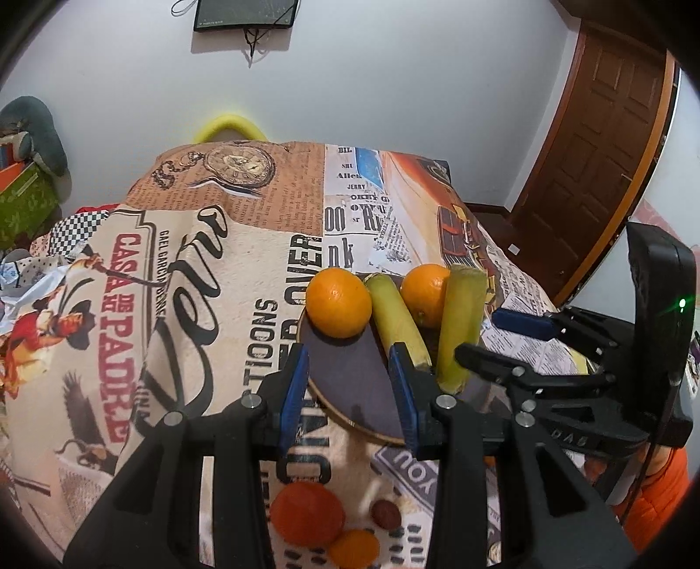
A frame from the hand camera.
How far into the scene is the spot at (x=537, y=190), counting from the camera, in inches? 64.8
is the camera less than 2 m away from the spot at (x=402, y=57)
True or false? True.
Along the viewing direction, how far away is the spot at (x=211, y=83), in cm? 77.0
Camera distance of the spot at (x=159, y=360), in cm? 17.0
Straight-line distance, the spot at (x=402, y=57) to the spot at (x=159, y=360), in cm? 141.8
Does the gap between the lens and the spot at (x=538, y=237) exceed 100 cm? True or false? True.
